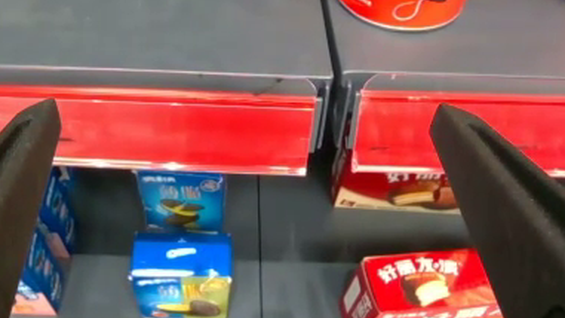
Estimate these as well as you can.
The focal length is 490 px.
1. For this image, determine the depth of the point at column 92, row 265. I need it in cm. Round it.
The camera is 56 cm from the point at column 92, row 265.
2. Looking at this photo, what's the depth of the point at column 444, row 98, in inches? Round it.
Around 9 in.
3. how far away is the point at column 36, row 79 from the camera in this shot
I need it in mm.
Estimated at 209 mm.
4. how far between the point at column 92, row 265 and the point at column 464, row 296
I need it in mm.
Close to 404 mm.
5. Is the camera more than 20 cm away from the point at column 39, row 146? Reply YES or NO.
NO.
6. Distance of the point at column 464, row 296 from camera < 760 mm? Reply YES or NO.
YES.
